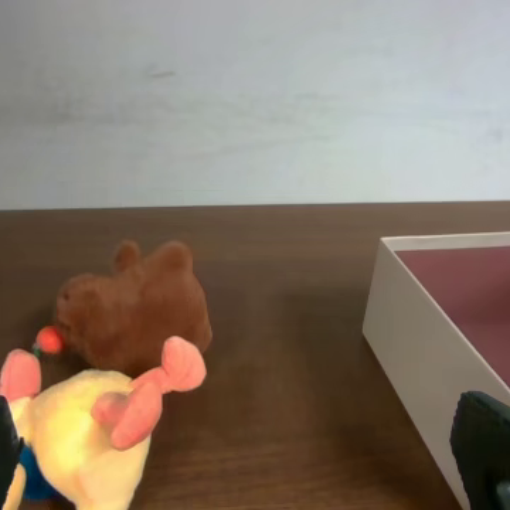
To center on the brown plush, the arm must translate left.
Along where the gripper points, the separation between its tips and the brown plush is 20.3 cm.
